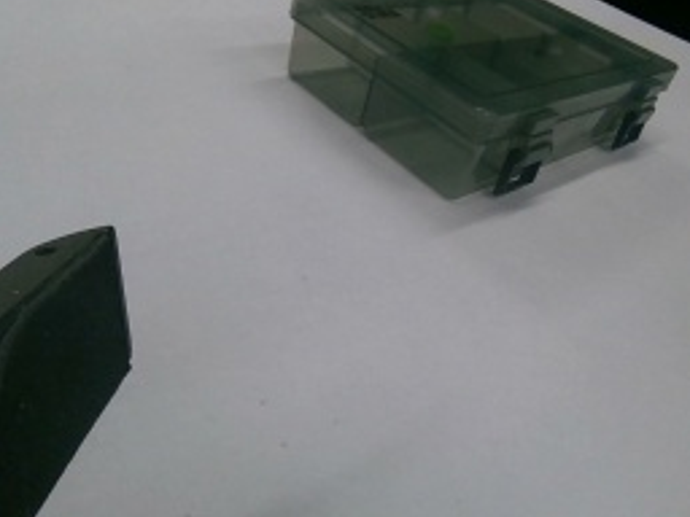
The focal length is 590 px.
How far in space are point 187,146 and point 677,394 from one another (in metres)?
0.212

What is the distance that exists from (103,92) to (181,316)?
0.459ft

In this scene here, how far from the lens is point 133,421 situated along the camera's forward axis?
0.152m

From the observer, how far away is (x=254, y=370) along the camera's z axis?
173mm

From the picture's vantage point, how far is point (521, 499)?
0.527ft

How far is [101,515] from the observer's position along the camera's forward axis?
13.4 centimetres

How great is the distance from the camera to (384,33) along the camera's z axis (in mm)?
277

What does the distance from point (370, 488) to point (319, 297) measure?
0.068 m

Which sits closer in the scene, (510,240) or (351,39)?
(510,240)

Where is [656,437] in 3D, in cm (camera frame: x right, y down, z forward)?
(10.0, 5.8, 18.8)

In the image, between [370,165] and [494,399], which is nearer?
[494,399]

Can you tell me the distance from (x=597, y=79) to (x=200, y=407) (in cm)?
25.6

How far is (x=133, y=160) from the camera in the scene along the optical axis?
0.234 m

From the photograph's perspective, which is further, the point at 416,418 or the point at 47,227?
the point at 47,227

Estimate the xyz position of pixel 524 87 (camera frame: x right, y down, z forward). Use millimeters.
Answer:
(83, -79, 265)

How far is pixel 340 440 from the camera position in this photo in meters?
0.162

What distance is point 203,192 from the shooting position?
228mm

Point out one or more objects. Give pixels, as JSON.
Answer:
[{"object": "box", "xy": [475, 76]}]
